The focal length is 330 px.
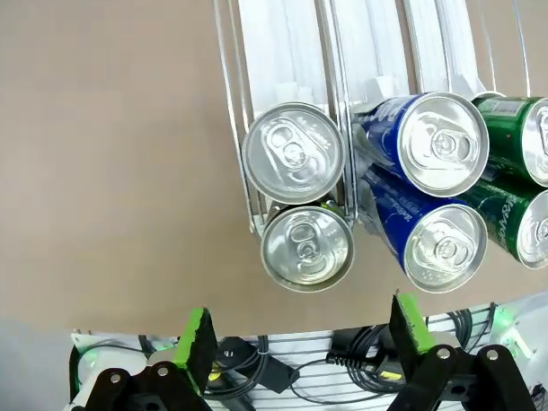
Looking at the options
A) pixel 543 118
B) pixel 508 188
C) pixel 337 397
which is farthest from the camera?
pixel 337 397

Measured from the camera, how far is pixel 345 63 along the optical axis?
25.8 centimetres

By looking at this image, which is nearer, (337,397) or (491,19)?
(491,19)

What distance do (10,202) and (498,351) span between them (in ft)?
1.575

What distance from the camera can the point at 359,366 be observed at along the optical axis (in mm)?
477

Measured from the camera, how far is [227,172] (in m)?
0.297

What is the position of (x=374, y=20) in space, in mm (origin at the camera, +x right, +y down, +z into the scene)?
(87, -164, 245)

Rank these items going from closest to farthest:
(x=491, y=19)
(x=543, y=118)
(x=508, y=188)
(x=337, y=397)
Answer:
1. (x=543, y=118)
2. (x=508, y=188)
3. (x=491, y=19)
4. (x=337, y=397)

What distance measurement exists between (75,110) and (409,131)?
313mm

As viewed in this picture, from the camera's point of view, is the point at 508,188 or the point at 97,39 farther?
the point at 97,39

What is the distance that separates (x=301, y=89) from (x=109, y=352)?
554mm

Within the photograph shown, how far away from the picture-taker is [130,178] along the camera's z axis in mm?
303

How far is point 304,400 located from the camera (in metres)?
0.554

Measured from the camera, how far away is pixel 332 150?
16.1 cm

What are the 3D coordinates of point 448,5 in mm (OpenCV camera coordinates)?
(164, -190, 234)

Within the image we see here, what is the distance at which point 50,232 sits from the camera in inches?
12.87

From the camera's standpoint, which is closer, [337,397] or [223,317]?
[223,317]

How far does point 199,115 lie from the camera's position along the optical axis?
0.283 meters

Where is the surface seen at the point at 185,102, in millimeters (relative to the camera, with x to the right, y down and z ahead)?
(-81, -94, 281)

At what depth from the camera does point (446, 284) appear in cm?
16.0

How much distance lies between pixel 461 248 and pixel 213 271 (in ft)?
0.790

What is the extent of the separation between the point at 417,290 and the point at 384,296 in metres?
0.037

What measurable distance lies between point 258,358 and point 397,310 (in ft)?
1.475
